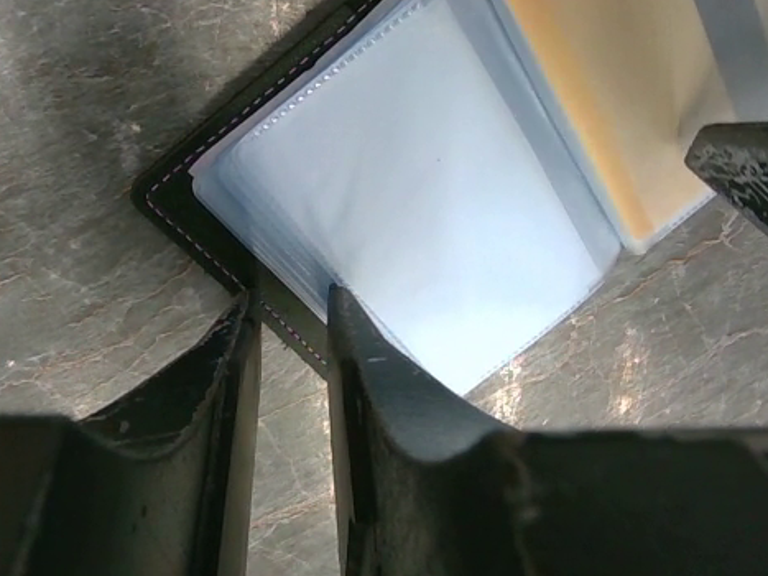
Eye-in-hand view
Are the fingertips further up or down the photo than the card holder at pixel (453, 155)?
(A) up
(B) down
(B) down

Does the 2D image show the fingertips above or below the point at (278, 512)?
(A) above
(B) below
(A) above

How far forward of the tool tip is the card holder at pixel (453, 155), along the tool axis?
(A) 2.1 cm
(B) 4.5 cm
(A) 2.1 cm

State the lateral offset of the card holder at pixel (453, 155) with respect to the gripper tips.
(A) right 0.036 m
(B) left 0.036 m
(A) right 0.036 m

